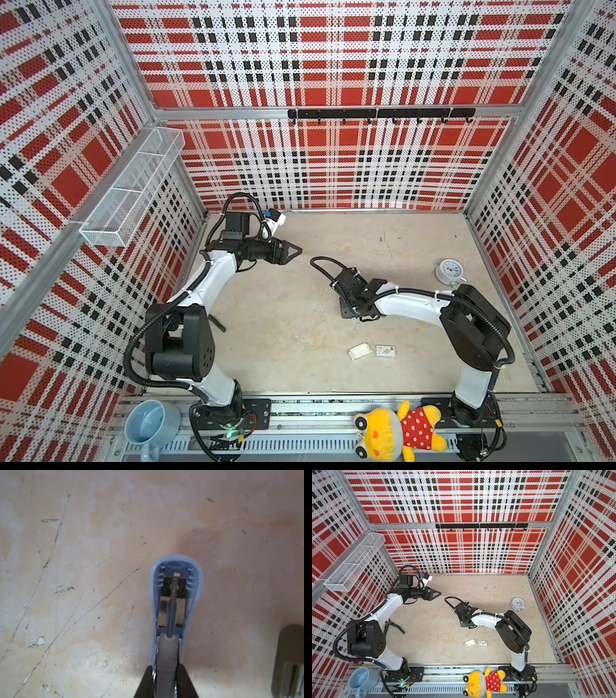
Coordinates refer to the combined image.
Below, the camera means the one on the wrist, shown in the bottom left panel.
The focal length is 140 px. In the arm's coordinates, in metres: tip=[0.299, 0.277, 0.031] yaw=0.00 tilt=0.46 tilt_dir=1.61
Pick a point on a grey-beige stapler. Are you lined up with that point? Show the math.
Grey-beige stapler: pixel (296, 668)
Where the gripper would land: (162, 660)
Offset right in the image ≈ 0.095 m
Offset up in the image ≈ 0.002 m
Image right, in the arm's axes = (cos(yaw), sin(yaw)) = (cos(0.00), sin(0.00)) = (1.000, 0.000)
Image up, in the arm's axes = (-sin(yaw), cos(yaw)) = (0.000, 1.000)
Move = offset right × image right + offset up × image up = 0.095 × (1.000, 0.000) + 0.002 × (0.000, 1.000) = (0.095, 0.002) m
Target = tip + move = (0.299, 0.277) + (0.095, 0.002) = (0.394, 0.279) m
Distance to move = √(0.095² + 0.002²) = 0.095 m
Lined up (within 0.02 m)? 0.095 ≥ 0.02, so no
